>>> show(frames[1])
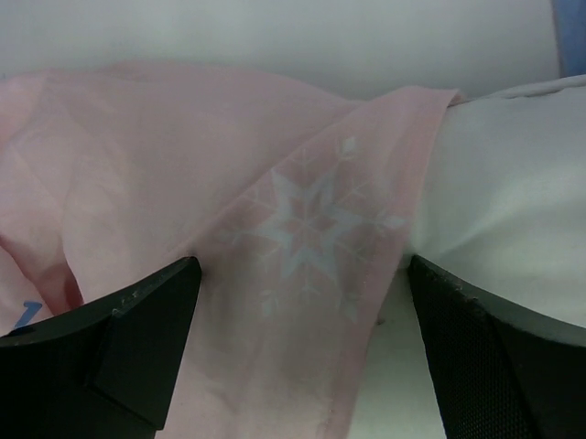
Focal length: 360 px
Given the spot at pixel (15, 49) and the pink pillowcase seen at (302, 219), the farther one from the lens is the spot at pixel (15, 49).
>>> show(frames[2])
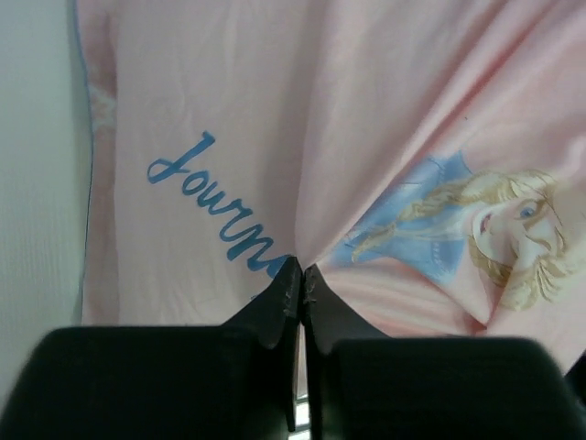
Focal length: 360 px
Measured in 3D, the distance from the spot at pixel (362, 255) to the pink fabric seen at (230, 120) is 0.14 metres.
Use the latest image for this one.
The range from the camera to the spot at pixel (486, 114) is 0.25 metres.
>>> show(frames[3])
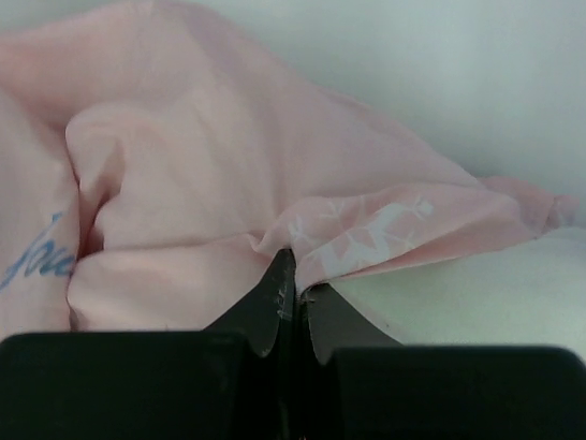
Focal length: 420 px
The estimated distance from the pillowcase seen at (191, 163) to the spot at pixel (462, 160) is 0.21 metres.
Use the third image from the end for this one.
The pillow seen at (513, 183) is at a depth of 0.13 metres.
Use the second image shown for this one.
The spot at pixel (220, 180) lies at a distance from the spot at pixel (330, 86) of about 0.11 metres.
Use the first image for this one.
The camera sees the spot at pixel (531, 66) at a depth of 0.29 metres.
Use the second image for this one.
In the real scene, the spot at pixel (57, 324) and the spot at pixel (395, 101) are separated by 0.32 metres, point to point.
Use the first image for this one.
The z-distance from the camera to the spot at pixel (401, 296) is 0.14 metres.
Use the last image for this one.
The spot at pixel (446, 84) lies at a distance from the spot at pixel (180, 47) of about 0.20 metres.
